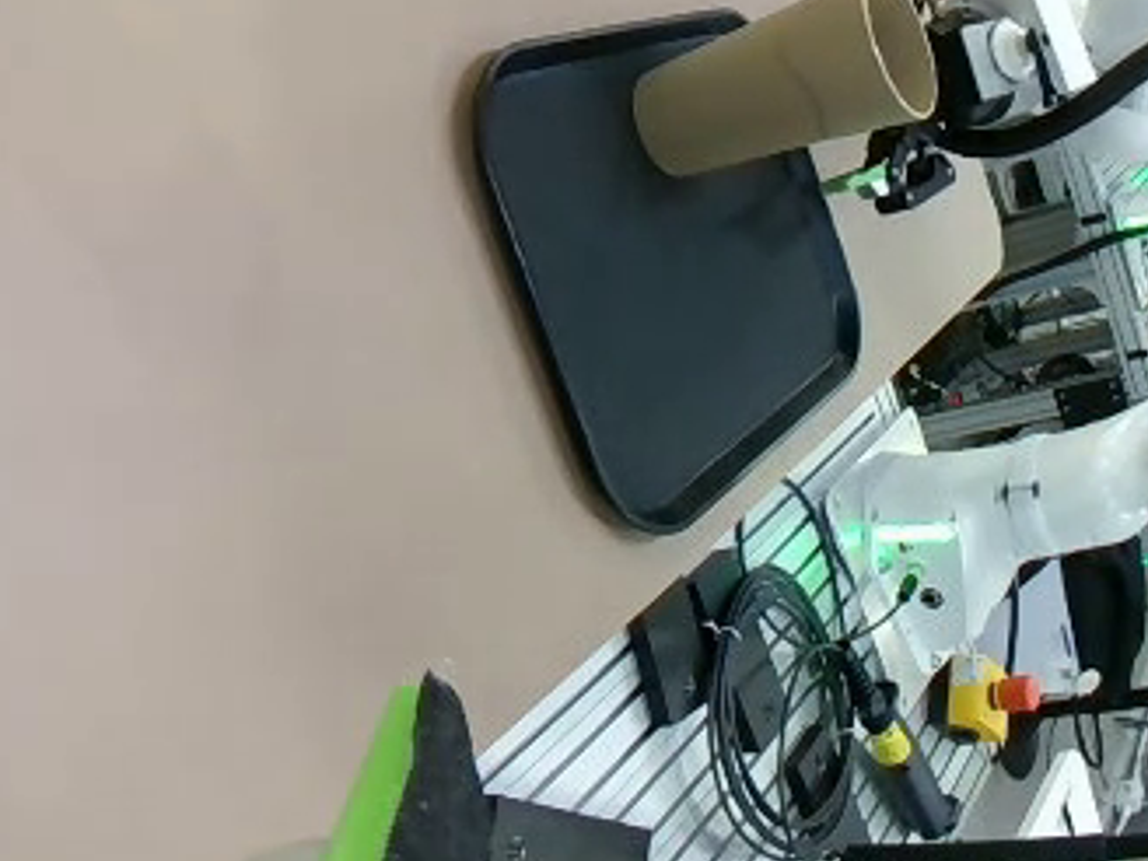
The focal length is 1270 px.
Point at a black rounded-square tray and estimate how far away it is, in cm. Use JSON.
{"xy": [694, 313], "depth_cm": 73.5}
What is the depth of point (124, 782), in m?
0.373
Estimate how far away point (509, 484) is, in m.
0.573
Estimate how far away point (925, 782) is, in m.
1.121
